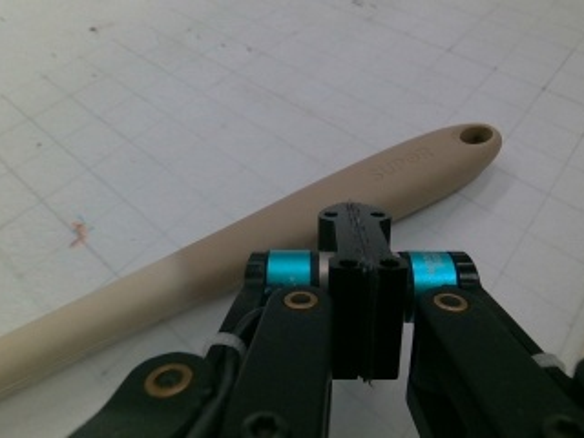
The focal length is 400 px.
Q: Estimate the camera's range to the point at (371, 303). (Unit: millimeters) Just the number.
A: 74
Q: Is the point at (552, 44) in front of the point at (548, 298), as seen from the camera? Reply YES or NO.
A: NO
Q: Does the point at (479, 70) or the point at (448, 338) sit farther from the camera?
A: point at (479, 70)
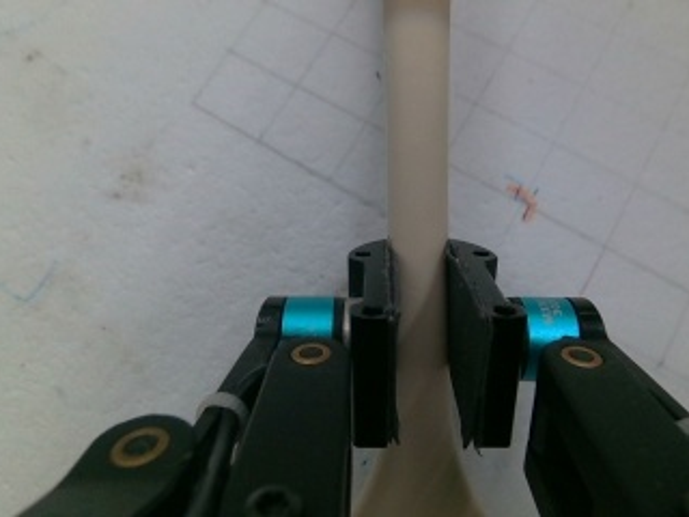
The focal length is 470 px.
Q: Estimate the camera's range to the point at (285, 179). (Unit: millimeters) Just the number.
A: 131
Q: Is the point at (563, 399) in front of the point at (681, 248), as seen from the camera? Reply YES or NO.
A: YES
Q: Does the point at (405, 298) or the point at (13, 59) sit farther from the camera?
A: point at (13, 59)
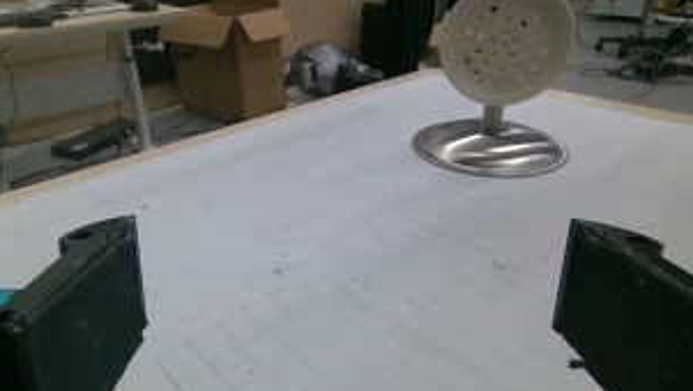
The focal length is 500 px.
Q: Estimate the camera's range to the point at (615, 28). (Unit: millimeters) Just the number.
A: 4241
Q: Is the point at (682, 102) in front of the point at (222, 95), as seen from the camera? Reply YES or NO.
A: NO
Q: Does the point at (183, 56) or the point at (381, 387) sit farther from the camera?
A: point at (183, 56)
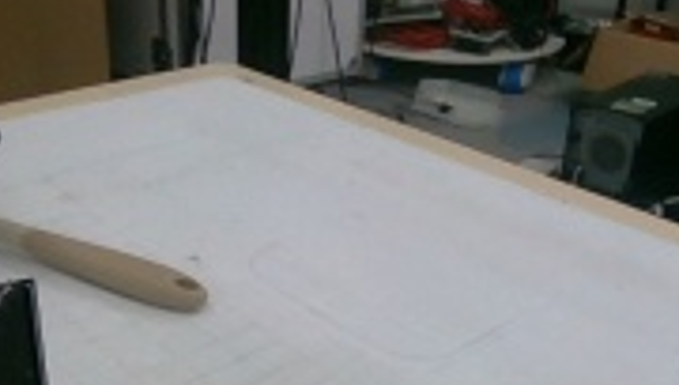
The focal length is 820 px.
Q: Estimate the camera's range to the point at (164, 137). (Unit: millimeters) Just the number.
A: 661
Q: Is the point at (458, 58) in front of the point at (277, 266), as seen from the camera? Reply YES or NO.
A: NO
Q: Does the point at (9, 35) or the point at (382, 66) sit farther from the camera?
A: point at (382, 66)
